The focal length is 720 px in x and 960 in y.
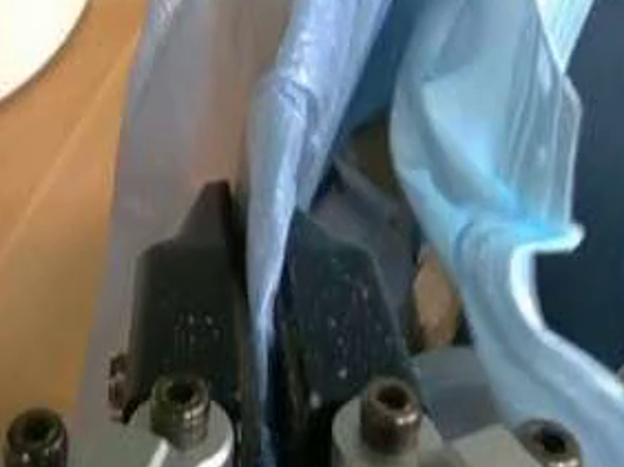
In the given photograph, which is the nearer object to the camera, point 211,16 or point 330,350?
point 330,350

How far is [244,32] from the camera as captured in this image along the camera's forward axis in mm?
133

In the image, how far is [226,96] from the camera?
0.449 feet

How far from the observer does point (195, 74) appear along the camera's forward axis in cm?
14.1

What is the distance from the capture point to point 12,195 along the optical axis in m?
0.489

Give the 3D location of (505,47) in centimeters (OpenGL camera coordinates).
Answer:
(4.3, 3.2, -17.4)

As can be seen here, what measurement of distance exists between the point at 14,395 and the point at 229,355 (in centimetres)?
38.5

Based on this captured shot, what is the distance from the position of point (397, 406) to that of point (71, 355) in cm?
39.8

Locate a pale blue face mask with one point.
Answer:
(505, 125)

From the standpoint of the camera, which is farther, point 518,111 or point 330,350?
point 518,111

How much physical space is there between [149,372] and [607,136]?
0.589 feet

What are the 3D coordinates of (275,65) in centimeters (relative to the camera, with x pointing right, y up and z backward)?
(-0.6, 2.1, -11.8)

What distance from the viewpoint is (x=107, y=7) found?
578 millimetres

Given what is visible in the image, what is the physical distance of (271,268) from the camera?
112mm

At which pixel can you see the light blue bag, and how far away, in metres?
[213,67], 0.139 metres

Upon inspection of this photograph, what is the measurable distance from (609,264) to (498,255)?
9.9cm

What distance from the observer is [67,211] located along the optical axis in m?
0.495

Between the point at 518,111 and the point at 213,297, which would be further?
the point at 518,111

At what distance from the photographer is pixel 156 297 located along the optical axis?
0.350 feet
